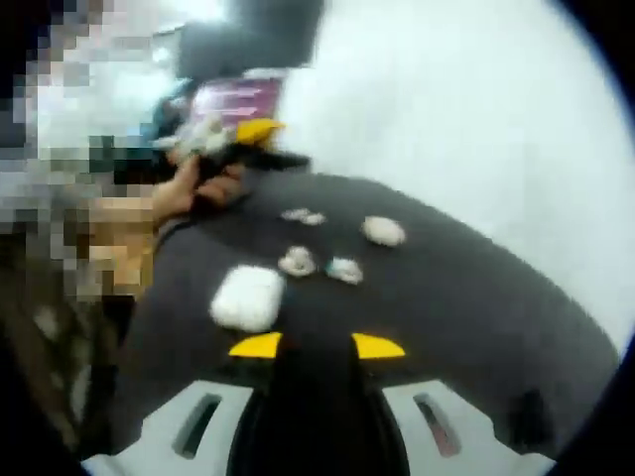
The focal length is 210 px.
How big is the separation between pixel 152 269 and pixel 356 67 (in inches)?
45.69

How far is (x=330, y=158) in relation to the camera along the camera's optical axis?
3.738ft

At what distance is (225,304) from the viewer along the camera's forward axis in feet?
0.41

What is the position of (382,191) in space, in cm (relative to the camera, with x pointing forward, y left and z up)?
(64.1, -20.9, 15.2)

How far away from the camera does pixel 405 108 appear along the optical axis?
0.63 meters

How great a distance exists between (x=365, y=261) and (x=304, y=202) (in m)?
0.21

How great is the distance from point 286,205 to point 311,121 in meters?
1.17

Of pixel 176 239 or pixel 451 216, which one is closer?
pixel 176 239

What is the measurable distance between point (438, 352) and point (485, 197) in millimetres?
521

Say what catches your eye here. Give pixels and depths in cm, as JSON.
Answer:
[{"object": "closed-looking white charging case", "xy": [246, 297], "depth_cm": 13.3}, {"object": "desk", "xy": [476, 297], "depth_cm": 19.2}]

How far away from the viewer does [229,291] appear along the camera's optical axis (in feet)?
0.45

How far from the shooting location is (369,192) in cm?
58.6

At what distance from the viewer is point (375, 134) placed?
0.80 metres

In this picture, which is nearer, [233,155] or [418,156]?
[233,155]

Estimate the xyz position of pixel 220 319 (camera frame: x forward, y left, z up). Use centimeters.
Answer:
(12.3, 6.4, -5.4)

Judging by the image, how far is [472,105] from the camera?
15.52 inches

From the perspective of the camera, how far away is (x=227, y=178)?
0.934ft
